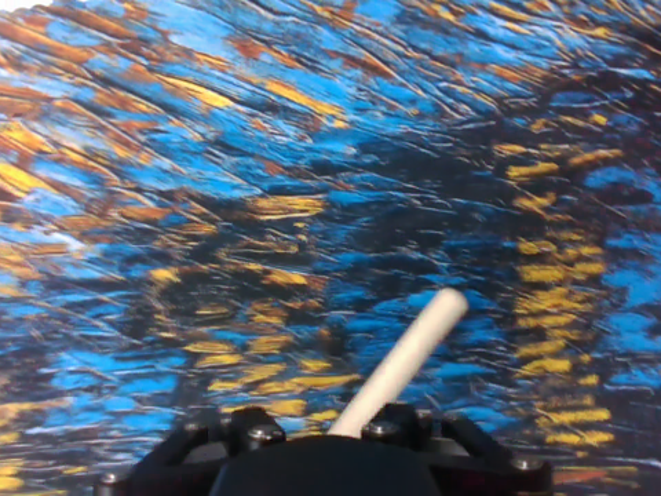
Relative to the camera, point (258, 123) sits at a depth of 283mm.
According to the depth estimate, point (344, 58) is 285mm from the camera.
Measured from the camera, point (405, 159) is 291mm away.
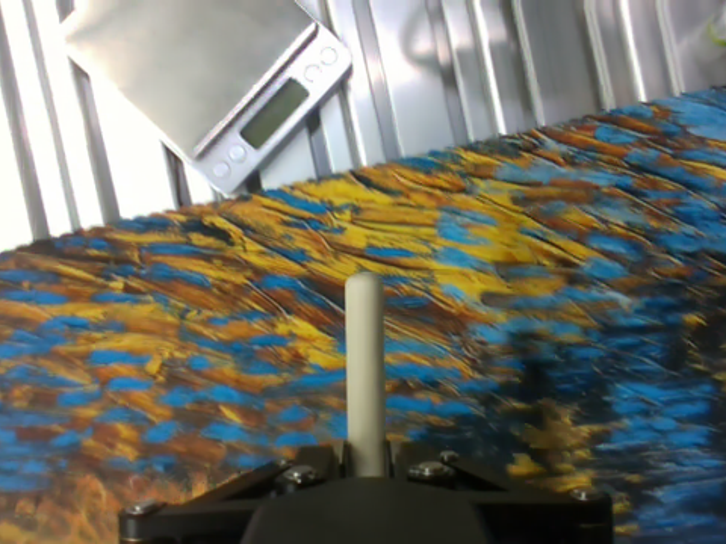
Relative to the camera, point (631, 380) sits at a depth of 371mm.
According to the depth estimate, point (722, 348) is 371mm from the camera.
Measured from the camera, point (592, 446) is 373mm away.
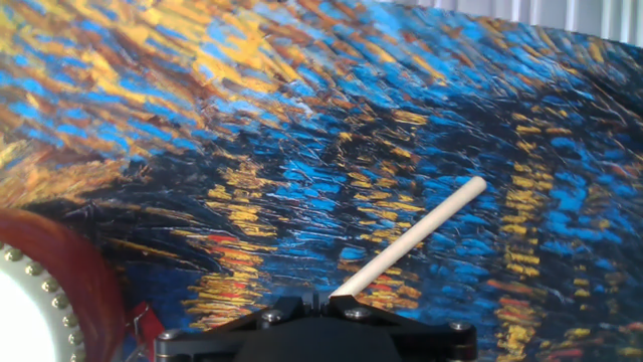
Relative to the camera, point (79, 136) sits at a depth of 377mm.
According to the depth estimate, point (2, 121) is 367mm from the camera.
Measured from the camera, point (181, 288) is 395mm away.
